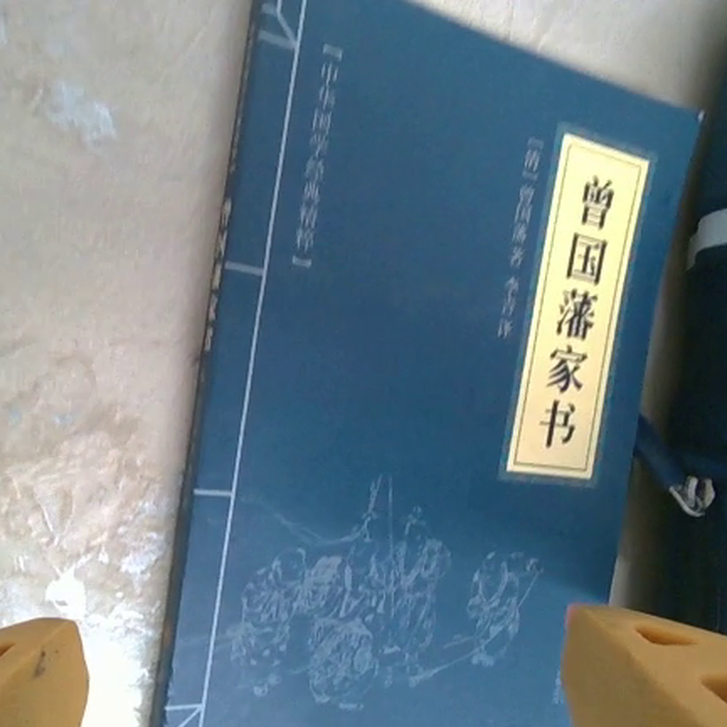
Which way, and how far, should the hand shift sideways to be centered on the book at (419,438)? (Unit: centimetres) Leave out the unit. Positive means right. +2.4
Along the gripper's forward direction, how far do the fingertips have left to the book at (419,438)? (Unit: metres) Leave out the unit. 0.081
